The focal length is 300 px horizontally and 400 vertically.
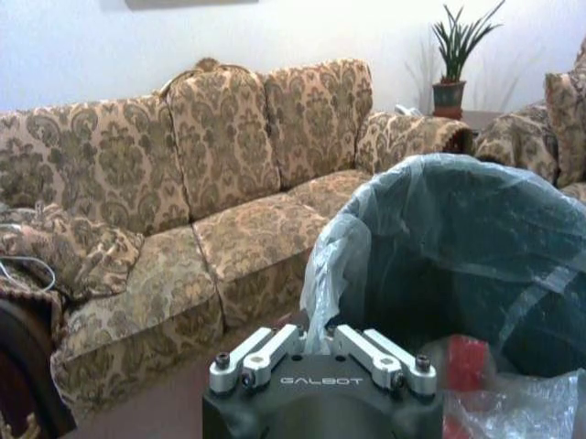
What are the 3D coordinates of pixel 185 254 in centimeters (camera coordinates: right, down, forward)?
(-48.2, 10.9, 129.9)

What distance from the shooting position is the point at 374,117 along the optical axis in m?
1.976

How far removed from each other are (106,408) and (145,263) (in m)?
0.438

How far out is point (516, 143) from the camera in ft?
4.668

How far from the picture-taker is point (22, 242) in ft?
3.263

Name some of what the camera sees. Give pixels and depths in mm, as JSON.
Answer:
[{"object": "translucent grey-white bag liner", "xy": [439, 247], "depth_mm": 275}]

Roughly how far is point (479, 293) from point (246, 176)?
4.975 ft

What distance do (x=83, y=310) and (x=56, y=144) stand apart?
0.650 meters

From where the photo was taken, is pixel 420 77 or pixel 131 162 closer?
pixel 131 162

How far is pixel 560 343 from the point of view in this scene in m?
0.245

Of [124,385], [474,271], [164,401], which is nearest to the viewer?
[474,271]

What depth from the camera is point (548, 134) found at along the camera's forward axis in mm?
1402

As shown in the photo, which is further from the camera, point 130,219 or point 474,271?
point 130,219

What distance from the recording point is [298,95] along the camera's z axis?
5.907 ft

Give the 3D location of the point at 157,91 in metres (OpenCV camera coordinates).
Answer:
(-0.805, -0.567, 1.725)

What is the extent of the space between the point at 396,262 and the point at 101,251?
4.029 ft

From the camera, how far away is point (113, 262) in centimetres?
115.7

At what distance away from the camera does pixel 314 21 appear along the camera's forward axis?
2103 millimetres
